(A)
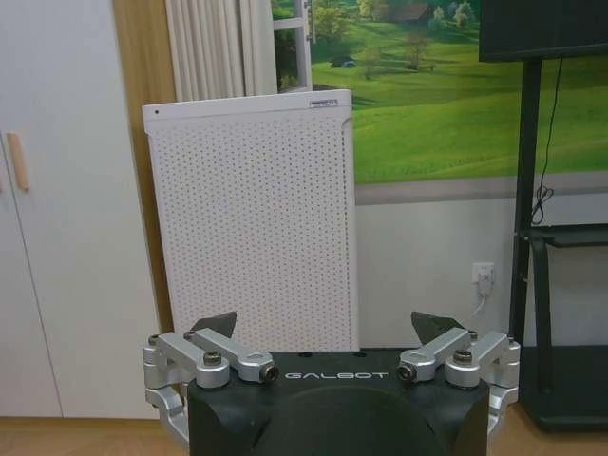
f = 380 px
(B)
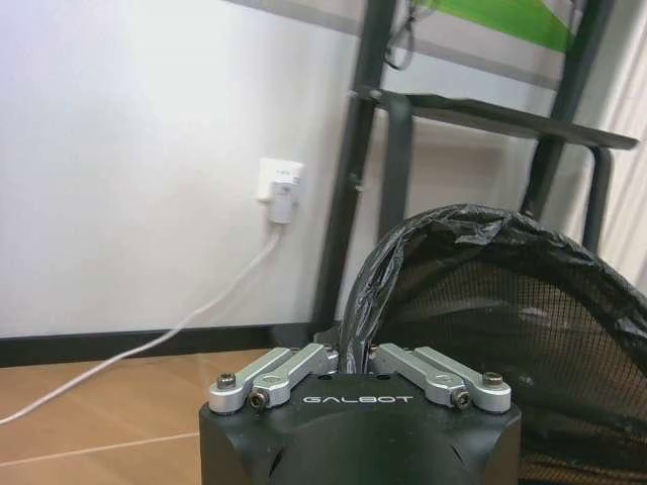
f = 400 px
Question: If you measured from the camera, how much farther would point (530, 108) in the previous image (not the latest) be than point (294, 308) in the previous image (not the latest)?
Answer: Estimated 0.6 ft.

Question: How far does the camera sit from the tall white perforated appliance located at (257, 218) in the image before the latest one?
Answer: 3.3 ft or so.

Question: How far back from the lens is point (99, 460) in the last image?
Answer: That's 1.9 ft.

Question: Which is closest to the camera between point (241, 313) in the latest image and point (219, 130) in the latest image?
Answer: I'd say point (219, 130) in the latest image.

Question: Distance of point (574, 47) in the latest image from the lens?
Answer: Looks like 2.8 ft.

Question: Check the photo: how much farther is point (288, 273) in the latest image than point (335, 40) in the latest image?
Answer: Just about 0.4 ft.

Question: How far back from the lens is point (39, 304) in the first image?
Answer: Looks like 3.8 ft.

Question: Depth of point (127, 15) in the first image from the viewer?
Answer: About 3.4 ft.

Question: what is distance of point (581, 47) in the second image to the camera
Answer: 2.8 ft or so.

